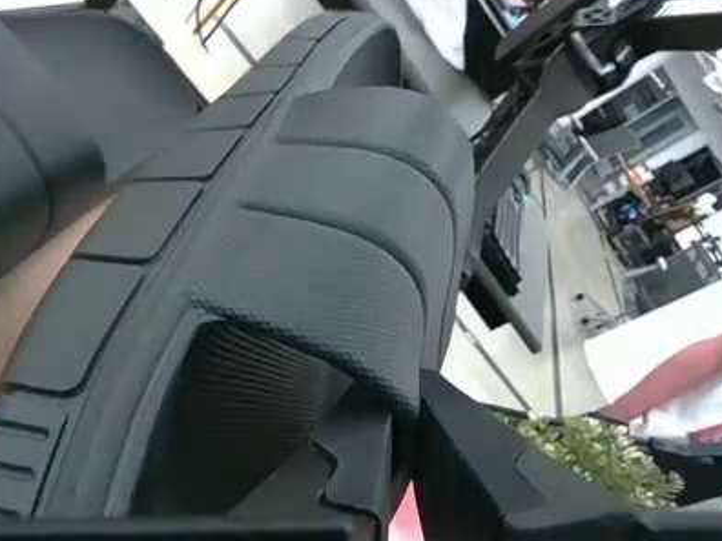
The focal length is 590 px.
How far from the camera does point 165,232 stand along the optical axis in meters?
0.095

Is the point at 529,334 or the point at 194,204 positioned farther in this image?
the point at 529,334

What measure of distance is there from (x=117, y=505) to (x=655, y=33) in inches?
24.17

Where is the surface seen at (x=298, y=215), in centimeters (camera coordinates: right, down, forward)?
(-1.0, -0.9, 9.6)

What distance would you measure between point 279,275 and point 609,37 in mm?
606

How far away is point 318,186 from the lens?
0.100 m

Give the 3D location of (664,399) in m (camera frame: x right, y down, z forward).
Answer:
(0.668, 0.286, 1.308)

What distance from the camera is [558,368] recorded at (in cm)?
377.2

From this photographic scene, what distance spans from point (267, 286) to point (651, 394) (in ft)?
4.696

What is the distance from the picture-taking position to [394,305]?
0.090m

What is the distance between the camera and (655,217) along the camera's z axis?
482.3 centimetres

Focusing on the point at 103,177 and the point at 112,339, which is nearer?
the point at 112,339

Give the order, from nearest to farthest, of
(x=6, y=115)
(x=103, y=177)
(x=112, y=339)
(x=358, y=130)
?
(x=112, y=339), (x=358, y=130), (x=6, y=115), (x=103, y=177)

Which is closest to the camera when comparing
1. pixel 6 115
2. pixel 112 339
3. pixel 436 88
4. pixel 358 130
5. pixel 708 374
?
pixel 112 339

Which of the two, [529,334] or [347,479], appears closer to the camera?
[347,479]

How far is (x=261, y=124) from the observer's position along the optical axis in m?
0.114

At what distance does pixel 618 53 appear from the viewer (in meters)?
0.598

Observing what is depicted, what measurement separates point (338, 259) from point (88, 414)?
1.64 inches

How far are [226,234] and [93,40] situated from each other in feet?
0.648

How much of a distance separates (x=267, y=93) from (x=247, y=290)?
54mm

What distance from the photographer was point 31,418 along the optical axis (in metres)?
0.079

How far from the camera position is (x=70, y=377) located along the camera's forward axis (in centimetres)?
8.2

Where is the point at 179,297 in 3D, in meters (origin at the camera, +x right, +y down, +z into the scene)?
(-0.027, 0.004, 0.086)
